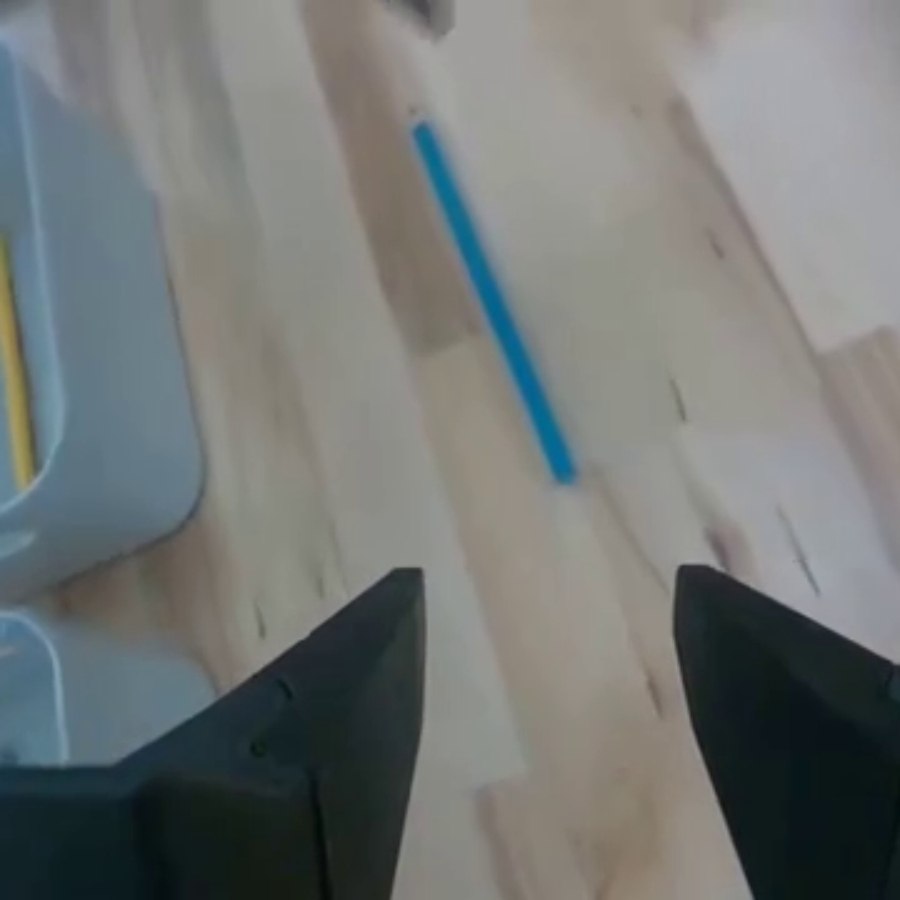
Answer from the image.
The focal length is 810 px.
If I drag the yellow pencil near (16, 396) straight toward the blue pencil near (496, 303), which way does it move in the image, left or right?

right

To centre the yellow pencil near (16, 396) in the frame, would a left or right pan of the camera help?

left

